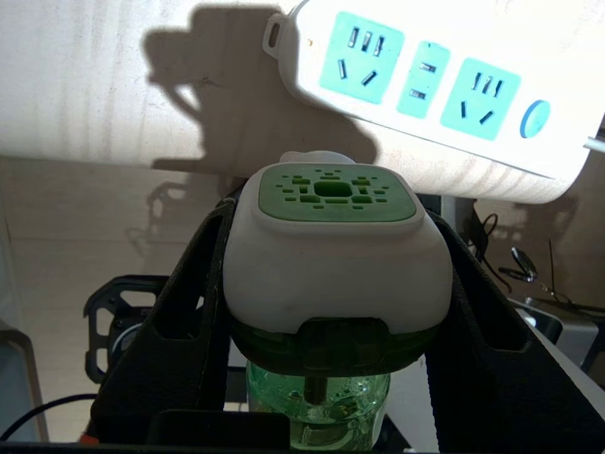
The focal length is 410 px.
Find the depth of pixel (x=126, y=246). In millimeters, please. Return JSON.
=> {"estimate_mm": 1049}
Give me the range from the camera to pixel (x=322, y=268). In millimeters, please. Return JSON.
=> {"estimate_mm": 81}
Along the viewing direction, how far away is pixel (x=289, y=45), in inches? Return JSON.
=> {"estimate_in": 8}
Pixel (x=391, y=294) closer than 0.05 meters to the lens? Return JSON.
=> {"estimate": false}
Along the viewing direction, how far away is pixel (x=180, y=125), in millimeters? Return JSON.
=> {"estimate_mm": 229}
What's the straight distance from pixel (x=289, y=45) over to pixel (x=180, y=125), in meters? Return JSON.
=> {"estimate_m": 0.08}
